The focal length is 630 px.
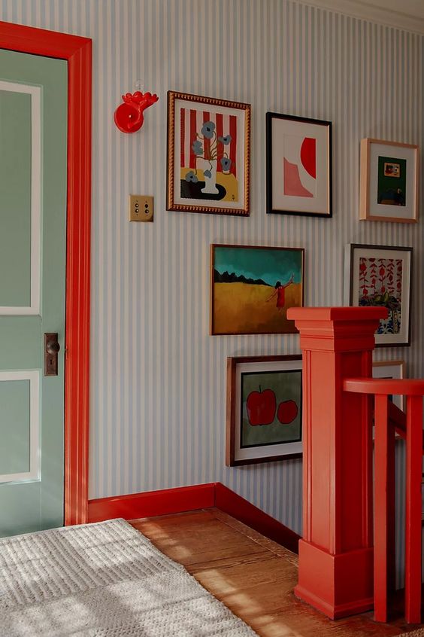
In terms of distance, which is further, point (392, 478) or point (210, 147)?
point (210, 147)

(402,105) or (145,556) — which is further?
(402,105)

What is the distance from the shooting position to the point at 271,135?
9.49 ft

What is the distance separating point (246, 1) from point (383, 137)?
972 millimetres

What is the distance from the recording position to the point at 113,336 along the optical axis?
8.46 ft

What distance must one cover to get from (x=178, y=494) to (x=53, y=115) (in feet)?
5.37

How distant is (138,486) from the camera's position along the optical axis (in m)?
2.64

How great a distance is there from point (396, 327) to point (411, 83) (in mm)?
1297

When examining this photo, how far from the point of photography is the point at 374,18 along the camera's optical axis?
3.16m

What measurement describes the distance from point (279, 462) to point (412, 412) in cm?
140

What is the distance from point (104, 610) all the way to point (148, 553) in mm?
415

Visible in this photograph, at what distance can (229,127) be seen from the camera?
279 cm

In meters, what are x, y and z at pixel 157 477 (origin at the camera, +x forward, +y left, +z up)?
(2.69, 0.23, -0.68)

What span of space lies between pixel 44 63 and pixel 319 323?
5.03ft

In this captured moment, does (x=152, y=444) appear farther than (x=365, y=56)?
No

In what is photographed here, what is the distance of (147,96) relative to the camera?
2.49 metres

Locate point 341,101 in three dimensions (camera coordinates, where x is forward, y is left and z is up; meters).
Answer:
(3.11, -0.64, 1.08)

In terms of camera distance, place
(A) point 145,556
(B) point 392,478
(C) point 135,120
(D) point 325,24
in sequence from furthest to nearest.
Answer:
(D) point 325,24, (C) point 135,120, (A) point 145,556, (B) point 392,478

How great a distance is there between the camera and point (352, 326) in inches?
69.0

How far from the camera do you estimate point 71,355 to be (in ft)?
8.19

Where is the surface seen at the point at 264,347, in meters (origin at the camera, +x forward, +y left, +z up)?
(2.92, -0.24, -0.13)

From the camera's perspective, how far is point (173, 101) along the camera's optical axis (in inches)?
105

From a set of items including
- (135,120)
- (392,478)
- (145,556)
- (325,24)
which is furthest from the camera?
(325,24)
